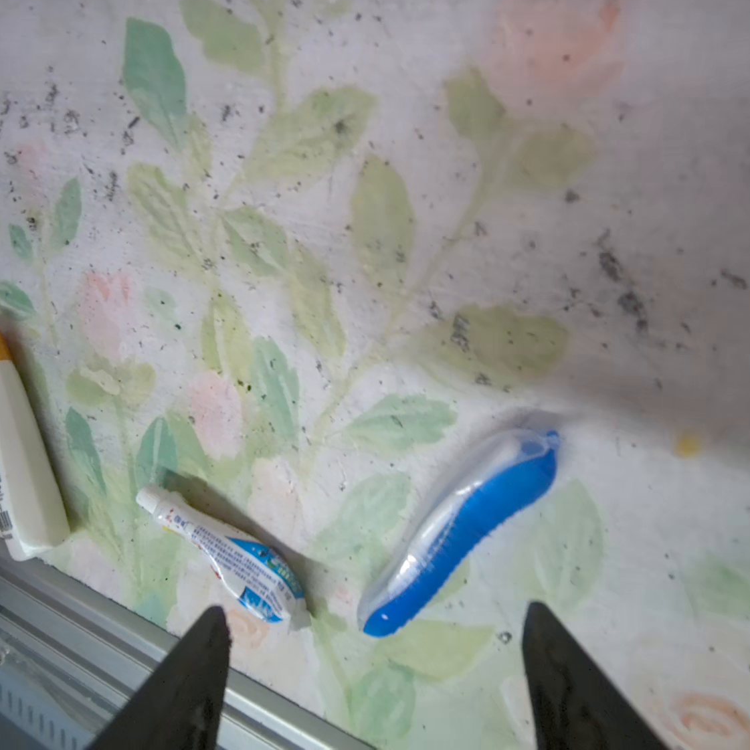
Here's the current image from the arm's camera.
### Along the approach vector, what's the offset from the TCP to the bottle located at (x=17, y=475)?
about 0.126 m

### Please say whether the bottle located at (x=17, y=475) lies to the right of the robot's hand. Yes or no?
no

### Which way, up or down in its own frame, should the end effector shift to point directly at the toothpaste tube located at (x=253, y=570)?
down

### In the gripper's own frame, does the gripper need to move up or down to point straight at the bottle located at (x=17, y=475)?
down

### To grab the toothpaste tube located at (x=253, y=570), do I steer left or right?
left

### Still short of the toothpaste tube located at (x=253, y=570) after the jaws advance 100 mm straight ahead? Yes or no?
no

